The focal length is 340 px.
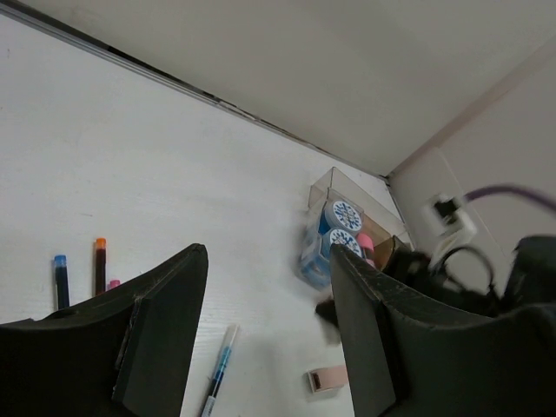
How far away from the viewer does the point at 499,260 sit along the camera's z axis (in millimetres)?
724

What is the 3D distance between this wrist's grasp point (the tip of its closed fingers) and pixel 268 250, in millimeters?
349

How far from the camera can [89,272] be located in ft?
1.057

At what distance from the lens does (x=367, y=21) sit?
0.585 meters

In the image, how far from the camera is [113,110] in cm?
45.3

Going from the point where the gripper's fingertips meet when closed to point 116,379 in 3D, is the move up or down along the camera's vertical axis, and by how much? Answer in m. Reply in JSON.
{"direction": "down", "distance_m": 0.017}

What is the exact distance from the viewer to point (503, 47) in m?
0.693

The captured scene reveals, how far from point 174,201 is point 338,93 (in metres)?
0.436

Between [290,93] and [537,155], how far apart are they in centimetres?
53.1

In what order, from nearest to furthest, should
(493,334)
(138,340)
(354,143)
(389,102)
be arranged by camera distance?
1. (493,334)
2. (138,340)
3. (389,102)
4. (354,143)

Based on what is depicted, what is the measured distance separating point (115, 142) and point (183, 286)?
0.376 metres

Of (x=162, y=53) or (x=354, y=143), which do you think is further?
(x=354, y=143)

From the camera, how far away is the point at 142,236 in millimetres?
379

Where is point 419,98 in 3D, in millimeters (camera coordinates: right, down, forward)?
(312, -258, 760)

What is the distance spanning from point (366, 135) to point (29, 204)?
69.3 cm

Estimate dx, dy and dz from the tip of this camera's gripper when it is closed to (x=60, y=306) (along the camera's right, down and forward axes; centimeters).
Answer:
(-18.3, 6.4, 14.0)

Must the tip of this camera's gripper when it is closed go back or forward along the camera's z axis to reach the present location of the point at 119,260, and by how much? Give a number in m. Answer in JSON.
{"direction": "forward", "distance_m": 0.198}

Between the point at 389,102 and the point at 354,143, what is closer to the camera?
the point at 389,102

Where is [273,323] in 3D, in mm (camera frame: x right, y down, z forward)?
(-9, 139, 428)

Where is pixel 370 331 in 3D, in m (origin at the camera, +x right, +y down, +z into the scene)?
(0.022, 0.028, 0.081)

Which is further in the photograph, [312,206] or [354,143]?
[354,143]

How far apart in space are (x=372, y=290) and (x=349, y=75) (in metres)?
0.659

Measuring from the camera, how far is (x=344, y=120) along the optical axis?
76.5 cm

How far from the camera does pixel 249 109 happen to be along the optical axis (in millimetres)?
686

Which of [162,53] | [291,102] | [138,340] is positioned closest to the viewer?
[138,340]

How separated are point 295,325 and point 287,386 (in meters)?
0.080

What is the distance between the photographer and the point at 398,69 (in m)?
0.684
